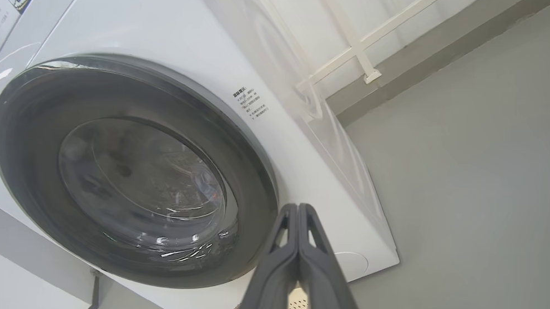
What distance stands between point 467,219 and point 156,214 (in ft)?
2.109

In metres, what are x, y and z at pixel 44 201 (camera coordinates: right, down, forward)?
(-0.406, 0.083, 0.484)

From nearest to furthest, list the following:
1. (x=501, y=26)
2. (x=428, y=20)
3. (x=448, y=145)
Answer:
(x=448, y=145)
(x=501, y=26)
(x=428, y=20)

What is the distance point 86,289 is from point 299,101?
183.4cm

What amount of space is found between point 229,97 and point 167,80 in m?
0.078

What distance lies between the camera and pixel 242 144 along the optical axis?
14.58 inches

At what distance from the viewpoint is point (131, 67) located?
33.7cm

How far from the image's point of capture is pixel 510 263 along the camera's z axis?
41.2 cm

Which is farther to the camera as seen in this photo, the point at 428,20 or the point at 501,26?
the point at 428,20

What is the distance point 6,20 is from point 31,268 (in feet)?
5.292

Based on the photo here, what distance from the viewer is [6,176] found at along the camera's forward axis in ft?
1.456

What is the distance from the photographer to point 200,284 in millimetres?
543

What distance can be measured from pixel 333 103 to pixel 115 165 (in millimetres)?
847

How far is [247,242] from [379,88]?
81.2cm

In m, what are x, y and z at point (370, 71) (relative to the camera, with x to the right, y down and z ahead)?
(0.380, -0.329, 1.077)

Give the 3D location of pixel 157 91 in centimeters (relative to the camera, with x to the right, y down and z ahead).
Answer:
(-14.3, -7.6, 34.0)

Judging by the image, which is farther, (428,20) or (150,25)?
(428,20)

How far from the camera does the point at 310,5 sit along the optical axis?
103.3 centimetres

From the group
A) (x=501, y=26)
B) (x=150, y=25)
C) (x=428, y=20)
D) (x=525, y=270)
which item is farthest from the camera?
(x=428, y=20)

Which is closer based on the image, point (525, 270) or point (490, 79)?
point (525, 270)

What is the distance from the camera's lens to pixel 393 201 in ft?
2.197

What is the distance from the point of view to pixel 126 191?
559 mm

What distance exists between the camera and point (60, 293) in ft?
4.758
